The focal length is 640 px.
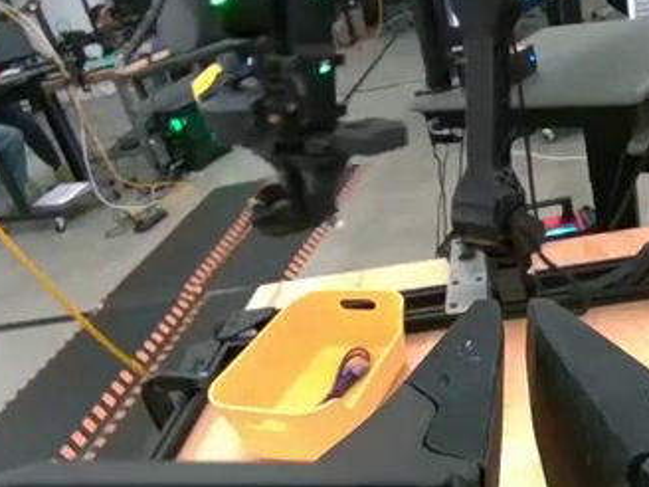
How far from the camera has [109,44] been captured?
5.068 metres

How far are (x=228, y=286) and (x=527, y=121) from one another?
2130 mm

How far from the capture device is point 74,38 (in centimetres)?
473.3

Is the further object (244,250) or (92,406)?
(244,250)

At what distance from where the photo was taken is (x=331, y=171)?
0.542m

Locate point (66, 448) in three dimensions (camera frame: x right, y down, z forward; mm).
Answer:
(-803, 652, 2254)

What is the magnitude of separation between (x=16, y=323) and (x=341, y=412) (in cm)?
301.4

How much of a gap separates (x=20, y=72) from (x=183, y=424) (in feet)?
13.157

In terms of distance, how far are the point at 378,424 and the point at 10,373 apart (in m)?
3.080

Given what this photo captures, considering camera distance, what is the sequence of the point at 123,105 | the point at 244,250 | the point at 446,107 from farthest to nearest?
the point at 123,105 > the point at 244,250 > the point at 446,107

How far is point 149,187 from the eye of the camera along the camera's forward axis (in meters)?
4.574

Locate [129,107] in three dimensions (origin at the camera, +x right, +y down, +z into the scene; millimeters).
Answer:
(-1297, -933, 4693)

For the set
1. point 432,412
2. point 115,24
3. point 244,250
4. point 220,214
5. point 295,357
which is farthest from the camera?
point 115,24

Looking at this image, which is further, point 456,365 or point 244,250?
point 244,250

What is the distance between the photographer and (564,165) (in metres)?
2.893

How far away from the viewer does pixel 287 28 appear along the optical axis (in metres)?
0.490

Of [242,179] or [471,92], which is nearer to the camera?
[471,92]

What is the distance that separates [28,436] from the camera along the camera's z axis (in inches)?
93.84

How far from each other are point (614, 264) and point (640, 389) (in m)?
0.733

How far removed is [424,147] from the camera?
3889mm

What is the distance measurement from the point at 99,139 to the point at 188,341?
8.139 ft

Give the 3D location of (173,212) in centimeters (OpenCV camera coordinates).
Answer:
(-87.7, -18.8, 408.8)

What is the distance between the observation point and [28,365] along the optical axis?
285.4 centimetres
